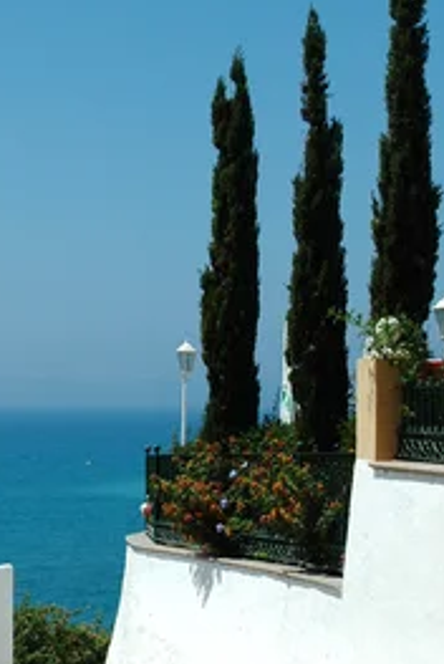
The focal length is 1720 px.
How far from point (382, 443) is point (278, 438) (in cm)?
646

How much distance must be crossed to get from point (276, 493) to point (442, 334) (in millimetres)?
2620

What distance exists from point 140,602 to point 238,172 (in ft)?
19.6

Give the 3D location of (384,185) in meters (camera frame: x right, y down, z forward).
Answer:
(1.81, -1.63, 19.30)

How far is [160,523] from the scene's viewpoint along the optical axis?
20098 mm

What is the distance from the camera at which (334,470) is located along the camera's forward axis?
15951 millimetres

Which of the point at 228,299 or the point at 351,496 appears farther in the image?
the point at 228,299

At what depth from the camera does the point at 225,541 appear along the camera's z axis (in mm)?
18122

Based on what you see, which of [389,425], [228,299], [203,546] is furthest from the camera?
[228,299]

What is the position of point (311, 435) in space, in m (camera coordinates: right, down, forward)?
(1.03, 1.19, 19.93)

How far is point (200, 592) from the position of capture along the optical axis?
18207 mm

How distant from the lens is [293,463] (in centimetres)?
1718

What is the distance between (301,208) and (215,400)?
2.84 metres

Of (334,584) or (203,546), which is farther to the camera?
(203,546)

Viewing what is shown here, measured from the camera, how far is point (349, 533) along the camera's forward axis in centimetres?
1415

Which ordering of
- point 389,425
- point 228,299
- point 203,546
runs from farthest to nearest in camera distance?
point 228,299, point 203,546, point 389,425

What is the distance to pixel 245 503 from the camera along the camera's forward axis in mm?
17736

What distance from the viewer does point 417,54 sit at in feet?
64.3

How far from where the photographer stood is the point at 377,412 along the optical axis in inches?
533

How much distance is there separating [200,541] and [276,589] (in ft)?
7.52

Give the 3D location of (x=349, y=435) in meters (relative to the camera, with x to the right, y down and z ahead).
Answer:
(1.21, 0.99, 16.53)

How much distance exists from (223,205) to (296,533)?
25.0ft

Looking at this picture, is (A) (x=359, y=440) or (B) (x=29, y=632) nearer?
(A) (x=359, y=440)
